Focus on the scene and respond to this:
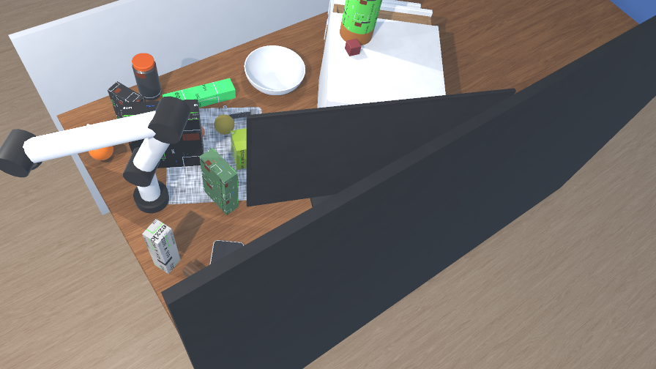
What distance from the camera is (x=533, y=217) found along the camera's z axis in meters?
2.600

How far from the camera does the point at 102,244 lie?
223.0cm

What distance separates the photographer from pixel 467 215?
1570 millimetres

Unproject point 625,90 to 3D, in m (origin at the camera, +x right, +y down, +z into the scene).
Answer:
(0.880, -0.278, 1.528)

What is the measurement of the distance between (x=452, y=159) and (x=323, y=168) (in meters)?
0.343

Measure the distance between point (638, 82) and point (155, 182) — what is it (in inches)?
56.04

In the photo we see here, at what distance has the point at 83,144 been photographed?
0.993m

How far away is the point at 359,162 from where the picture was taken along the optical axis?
1214 mm

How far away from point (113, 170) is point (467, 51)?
1208 millimetres

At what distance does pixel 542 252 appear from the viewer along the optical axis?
98.59 inches

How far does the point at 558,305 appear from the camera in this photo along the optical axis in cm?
237.4

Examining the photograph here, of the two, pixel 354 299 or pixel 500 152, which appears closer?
pixel 500 152

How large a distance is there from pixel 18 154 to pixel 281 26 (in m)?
1.268

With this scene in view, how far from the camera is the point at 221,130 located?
1.439 m

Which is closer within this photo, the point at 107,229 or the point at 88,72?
the point at 88,72

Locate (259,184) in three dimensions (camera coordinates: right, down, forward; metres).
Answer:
(-0.158, -0.001, 1.195)

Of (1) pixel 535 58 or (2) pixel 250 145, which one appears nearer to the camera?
(2) pixel 250 145

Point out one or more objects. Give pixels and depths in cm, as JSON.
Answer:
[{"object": "box", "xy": [220, 181], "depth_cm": 122.3}, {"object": "bowl", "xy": [274, 69], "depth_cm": 161.8}, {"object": "cube", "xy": [353, 47], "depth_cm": 130.2}]
